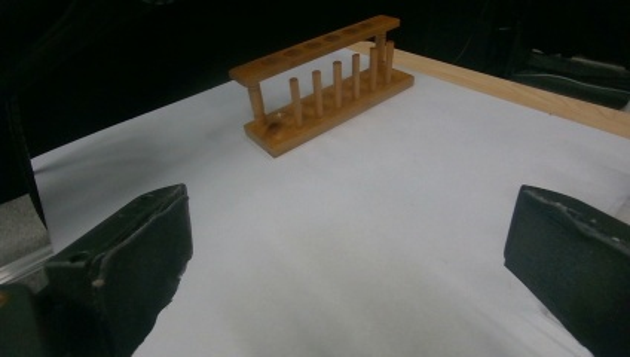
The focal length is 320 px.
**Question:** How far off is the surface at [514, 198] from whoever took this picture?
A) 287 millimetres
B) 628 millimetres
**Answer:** A) 287 millimetres

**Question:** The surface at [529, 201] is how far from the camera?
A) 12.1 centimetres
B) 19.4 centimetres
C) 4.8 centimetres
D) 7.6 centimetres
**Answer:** D) 7.6 centimetres

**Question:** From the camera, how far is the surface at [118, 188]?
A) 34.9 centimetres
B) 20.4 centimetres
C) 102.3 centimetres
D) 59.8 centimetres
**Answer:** A) 34.9 centimetres

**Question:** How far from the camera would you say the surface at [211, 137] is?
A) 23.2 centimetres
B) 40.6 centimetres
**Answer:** B) 40.6 centimetres

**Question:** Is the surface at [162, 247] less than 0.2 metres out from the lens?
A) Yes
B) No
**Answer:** A) Yes

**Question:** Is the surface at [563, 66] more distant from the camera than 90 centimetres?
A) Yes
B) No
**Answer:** A) Yes

